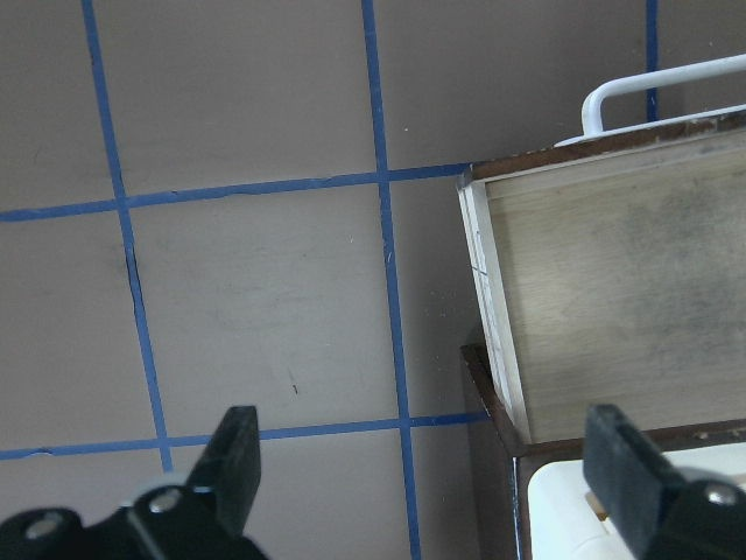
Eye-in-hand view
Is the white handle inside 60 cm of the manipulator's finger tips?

yes

